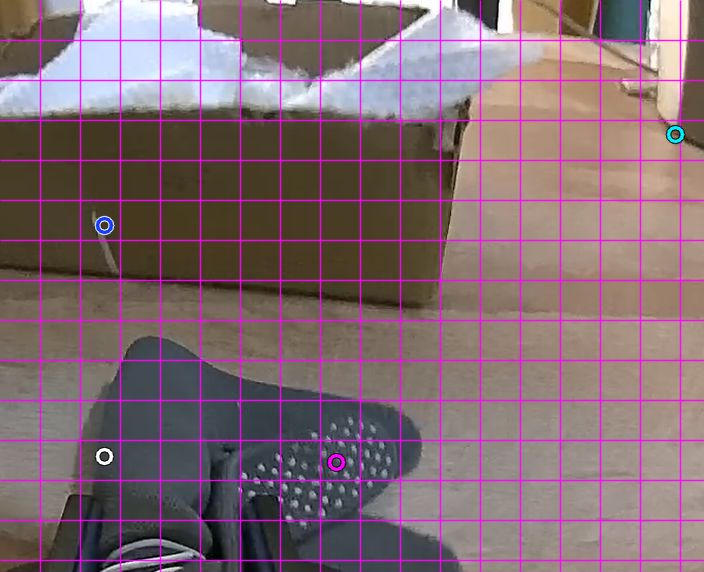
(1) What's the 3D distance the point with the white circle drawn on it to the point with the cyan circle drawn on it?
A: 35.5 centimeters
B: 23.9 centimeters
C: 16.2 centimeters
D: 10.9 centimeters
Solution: A
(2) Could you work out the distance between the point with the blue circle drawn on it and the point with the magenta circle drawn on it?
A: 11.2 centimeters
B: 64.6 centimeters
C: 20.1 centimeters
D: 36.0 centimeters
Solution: A
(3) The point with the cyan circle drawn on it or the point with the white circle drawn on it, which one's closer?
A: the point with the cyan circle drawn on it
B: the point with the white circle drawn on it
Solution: B
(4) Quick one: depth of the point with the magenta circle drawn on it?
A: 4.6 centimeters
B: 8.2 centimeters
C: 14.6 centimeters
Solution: C
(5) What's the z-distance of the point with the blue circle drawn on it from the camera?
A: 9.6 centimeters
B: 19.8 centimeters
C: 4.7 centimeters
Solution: B
